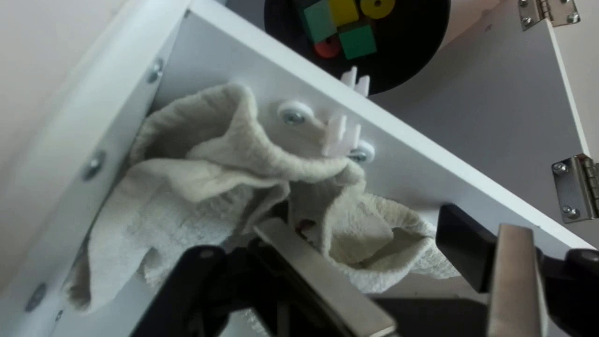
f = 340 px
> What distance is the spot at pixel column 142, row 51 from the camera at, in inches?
3.2 inches.
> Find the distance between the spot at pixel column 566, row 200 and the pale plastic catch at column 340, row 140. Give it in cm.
18.0 centimetres or so.
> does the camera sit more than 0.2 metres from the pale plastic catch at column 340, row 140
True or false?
False
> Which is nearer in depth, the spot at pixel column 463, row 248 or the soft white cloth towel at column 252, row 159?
That's the soft white cloth towel at column 252, row 159.
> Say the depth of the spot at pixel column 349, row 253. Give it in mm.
The camera is 166 millimetres from the spot at pixel column 349, row 253.
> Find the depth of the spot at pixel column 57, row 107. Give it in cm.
6.4 centimetres or so.
